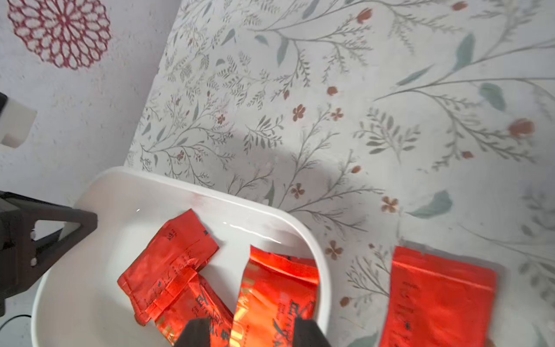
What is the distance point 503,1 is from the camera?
0.222 m

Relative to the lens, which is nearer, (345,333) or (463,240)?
(463,240)

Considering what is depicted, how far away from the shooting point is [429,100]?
0.233 metres

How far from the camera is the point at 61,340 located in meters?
0.241

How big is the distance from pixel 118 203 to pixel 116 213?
12 millimetres

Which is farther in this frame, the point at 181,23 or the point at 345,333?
the point at 181,23

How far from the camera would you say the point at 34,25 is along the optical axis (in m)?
0.494

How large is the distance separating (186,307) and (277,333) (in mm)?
91

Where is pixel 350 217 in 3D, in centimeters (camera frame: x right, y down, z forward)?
(5.7, 3.3, 24.4)

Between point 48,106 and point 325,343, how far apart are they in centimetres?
65.7

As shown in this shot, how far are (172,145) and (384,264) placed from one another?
356 millimetres

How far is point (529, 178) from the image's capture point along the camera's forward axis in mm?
186

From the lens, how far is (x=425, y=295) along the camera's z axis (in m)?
0.190

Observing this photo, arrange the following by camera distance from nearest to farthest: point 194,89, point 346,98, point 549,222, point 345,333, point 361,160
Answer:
point 549,222 < point 345,333 < point 361,160 < point 346,98 < point 194,89

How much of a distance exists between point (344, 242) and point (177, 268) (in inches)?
5.90

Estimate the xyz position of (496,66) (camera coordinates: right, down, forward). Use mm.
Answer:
(147, -67, 212)

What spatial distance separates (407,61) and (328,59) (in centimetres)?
7.9

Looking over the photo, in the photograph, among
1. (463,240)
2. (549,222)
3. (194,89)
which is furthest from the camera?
(194,89)

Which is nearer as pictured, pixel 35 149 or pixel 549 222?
pixel 549 222

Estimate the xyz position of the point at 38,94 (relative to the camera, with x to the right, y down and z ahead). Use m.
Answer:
(-0.456, -0.140, 0.510)

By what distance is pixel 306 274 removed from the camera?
21.3 cm

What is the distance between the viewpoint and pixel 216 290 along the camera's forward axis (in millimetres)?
260

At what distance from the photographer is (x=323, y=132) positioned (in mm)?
284
